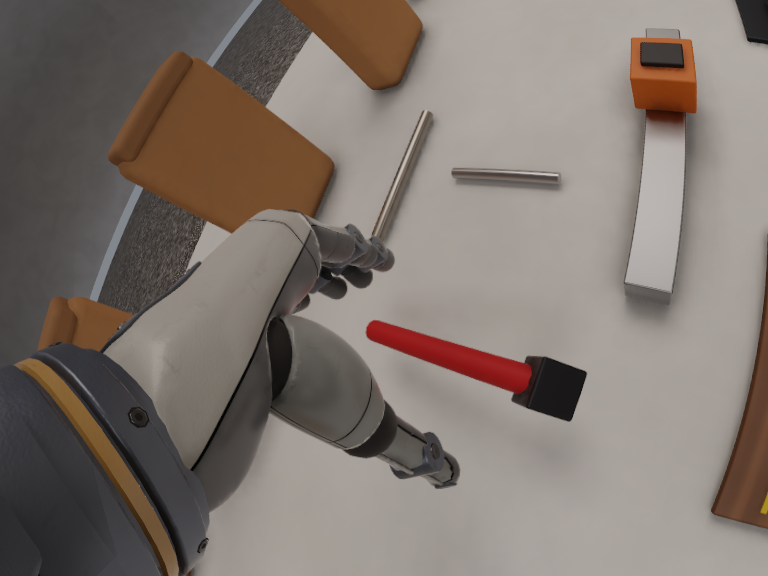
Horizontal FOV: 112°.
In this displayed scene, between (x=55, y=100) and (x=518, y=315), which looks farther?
(x=55, y=100)

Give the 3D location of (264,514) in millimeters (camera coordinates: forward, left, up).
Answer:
(417, 148, -280)

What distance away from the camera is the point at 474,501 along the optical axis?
291 millimetres

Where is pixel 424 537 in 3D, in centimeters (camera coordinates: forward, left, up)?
(30.2, -3.6, -22.2)

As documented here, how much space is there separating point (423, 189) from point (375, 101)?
0.220m

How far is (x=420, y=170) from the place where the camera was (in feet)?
1.489

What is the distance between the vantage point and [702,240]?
0.246 meters

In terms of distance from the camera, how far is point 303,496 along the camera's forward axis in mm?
393

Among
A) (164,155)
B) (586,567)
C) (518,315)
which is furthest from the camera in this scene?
(164,155)

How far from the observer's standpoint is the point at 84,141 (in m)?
4.061

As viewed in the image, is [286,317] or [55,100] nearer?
[286,317]

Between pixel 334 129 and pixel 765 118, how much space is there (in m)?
0.587

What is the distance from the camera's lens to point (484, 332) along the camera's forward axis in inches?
13.42

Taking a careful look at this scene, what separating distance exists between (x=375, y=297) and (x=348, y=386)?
0.325 m

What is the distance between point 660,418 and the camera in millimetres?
229

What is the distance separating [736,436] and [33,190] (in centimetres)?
616.6

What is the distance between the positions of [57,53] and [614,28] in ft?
20.595

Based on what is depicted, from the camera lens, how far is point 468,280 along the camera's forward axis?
14.49 inches

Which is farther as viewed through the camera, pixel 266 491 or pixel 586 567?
pixel 266 491

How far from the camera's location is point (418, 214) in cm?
43.3

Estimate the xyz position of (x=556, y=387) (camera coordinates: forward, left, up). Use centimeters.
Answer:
(20.7, -9.9, -5.7)

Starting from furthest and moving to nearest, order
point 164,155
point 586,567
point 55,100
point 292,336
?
point 55,100, point 164,155, point 586,567, point 292,336

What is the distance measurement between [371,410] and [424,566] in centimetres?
27.9
